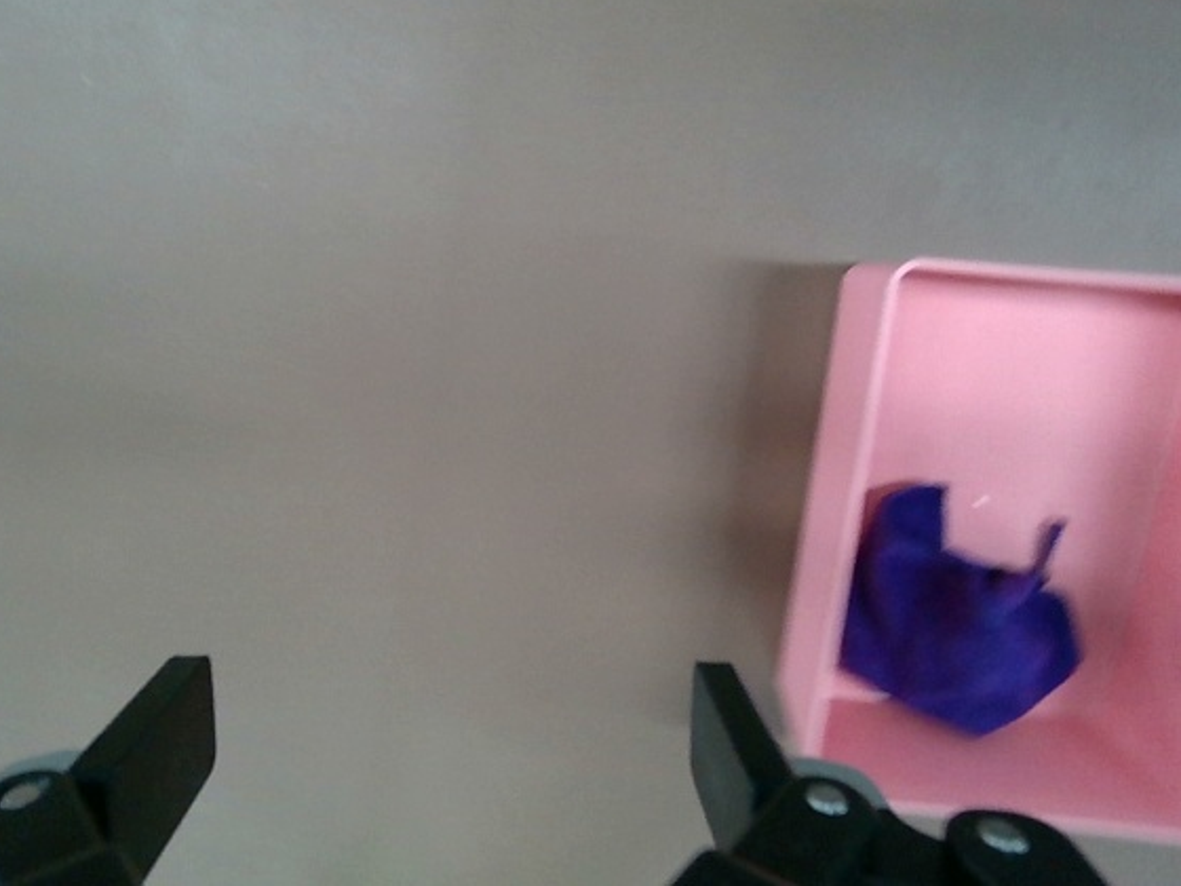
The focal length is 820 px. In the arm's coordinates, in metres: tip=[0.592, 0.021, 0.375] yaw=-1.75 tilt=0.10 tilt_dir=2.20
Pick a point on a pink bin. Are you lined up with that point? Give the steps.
Pink bin: at (817, 509)
Going straight down, the gripper lands at: (534, 365)
Error right in the picture ~ 0.180 m
Error up in the picture ~ -0.089 m
Picture right, in the arm's axes = (cos(yaw), sin(yaw)) = (cos(-1.75), sin(-1.75)) = (-0.178, -0.984)
Picture up, in the arm's axes = (-sin(yaw), cos(yaw)) = (0.984, -0.178)
Move = error right * picture right + error up * picture up = 0.180 * (-0.178, -0.984) + (-0.089) * (0.984, -0.178) = (-0.120, -0.161) m
Target = tip + move = (0.592, 0.021) + (-0.120, -0.161) = (0.472, -0.140) m
Distance to move = sqrt((-0.120)**2 + (-0.161)**2) = 0.201 m
Lined up (within 0.02 m)? 0.201 >= 0.02, so no
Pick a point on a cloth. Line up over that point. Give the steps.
Cloth: at (954, 612)
Going straight down, the gripper lands at: (534, 365)
Error right in the picture ~ 0.258 m
Error up in the picture ~ -0.145 m
Picture right, in the arm's axes = (cos(yaw), sin(yaw)) = (cos(-1.75), sin(-1.75)) = (-0.178, -0.984)
Picture up, in the arm's axes = (-sin(yaw), cos(yaw)) = (0.984, -0.178)
Move = error right * picture right + error up * picture up = 0.258 * (-0.178, -0.984) + (-0.145) * (0.984, -0.178) = (-0.189, -0.228) m
Target = tip + move = (0.592, 0.021) + (-0.189, -0.228) = (0.403, -0.207) m
Distance to move = sqrt((-0.189)**2 + (-0.228)**2) = 0.296 m
Lined up before the move (within 0.02 m)? 0.296 >= 0.02, so no
